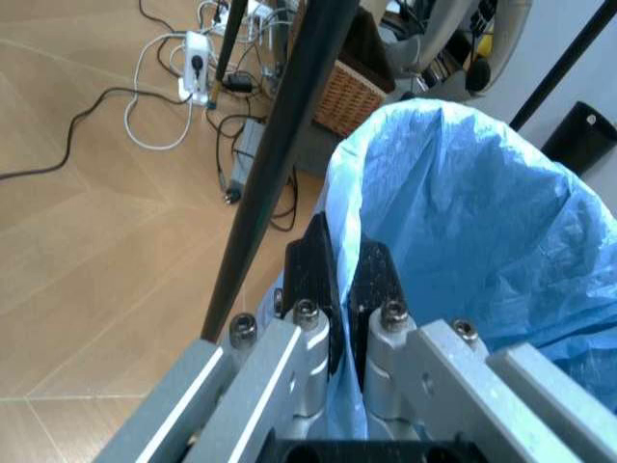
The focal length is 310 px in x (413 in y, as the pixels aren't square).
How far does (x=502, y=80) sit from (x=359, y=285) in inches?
90.28

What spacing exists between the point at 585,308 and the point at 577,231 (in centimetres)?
3.8

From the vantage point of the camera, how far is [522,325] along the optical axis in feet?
0.752

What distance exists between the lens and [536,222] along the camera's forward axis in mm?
210

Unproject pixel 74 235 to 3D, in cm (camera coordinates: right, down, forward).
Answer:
(-54.0, 0.8, 70.9)

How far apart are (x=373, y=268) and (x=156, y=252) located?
776 millimetres

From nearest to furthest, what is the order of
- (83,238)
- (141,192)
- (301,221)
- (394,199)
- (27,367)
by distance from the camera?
(394,199) < (27,367) < (83,238) < (141,192) < (301,221)

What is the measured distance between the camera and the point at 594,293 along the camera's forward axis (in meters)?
0.196

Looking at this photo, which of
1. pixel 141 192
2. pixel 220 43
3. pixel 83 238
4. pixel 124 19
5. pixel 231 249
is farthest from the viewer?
pixel 220 43

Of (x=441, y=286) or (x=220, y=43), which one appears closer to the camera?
(x=441, y=286)

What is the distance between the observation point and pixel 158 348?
2.184 ft

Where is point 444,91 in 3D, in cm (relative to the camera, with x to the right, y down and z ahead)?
(58.6, -44.9, 132.7)

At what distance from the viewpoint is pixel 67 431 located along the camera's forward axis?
21.32 inches

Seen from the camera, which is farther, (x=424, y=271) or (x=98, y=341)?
(x=98, y=341)

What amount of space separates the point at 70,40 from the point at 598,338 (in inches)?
53.23

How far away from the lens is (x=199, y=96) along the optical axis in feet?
3.562

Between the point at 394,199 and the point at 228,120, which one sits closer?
the point at 394,199

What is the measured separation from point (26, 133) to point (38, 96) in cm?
11.7

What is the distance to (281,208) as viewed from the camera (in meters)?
1.004

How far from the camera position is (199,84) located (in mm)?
1060

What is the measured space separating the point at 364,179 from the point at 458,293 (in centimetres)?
13.8

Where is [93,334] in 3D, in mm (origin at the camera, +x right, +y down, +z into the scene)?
(-440, 159, 630)

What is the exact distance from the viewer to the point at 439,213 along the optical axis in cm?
21.4
